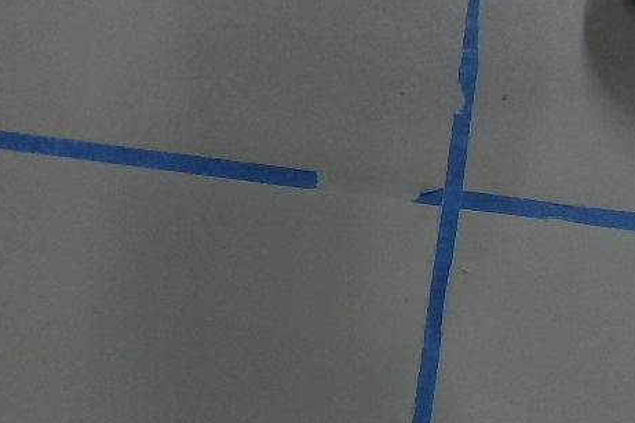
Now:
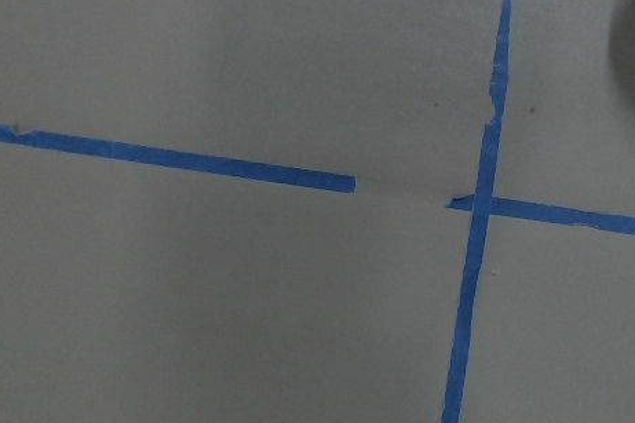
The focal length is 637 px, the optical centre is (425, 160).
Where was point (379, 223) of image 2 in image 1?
[343, 220]
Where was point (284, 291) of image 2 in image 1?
[244, 293]
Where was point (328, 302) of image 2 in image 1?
[291, 304]
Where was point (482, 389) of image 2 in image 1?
[454, 391]
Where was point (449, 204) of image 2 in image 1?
[417, 199]
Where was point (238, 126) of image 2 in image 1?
[191, 119]
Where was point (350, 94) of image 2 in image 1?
[310, 83]
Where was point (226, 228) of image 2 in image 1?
[180, 227]
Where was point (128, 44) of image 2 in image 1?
[70, 33]
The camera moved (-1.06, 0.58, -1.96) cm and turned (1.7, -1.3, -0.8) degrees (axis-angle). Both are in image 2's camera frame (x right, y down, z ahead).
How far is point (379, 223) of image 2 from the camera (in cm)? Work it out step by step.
Match in image 1: (343, 220)
Lens distortion: small
Without the rotation = (343, 220) rotated by (-1.7, 1.3, 0.8) degrees = (356, 238)
Shift in x = 356 - 379 = -23 px
Pixels from centre = 356 - 425 = -69 px
Depth = (focal length · move right - pixels from centre · move ahead) / shift = (637 · (-1.06) - (-69) · (-1.96)) / (-23) = (-675.22 - 135.24) / (-23) = -810.46 / (-23) = 35.2 cm
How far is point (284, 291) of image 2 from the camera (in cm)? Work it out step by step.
Match in image 1: (244, 293)
Lens distortion: small
Without the rotation = (244, 293) rotated by (-1.7, 1.3, 0.8) degrees = (256, 310)
Shift in x = 256 - 284 = -28 px
Pixels from centre = 256 - 425 = -169 px
Depth = (focal length · move right - pixels from centre · move ahead) / shift = (637 · (-1.06) - (-169) · (-1.96)) / (-28) = (-675.22 - 331.24) / (-28) = -1006.46 / (-28) = 35.9 cm
